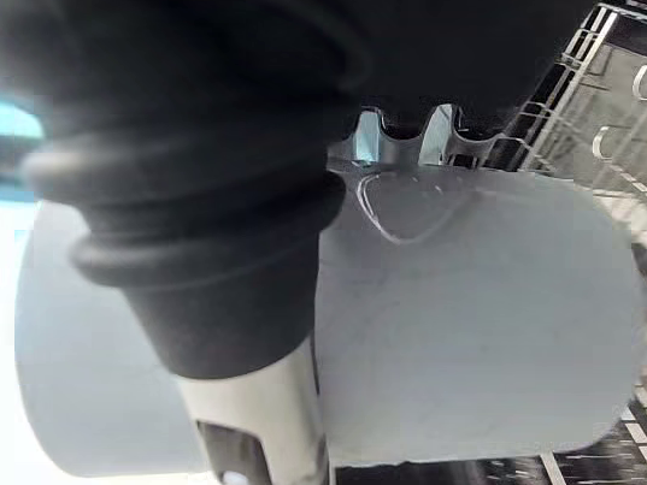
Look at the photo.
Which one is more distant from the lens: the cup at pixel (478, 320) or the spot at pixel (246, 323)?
the cup at pixel (478, 320)
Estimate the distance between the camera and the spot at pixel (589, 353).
9.2 cm
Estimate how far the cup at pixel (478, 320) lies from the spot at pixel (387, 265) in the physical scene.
2.5 cm
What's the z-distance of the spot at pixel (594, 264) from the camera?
9.4 cm
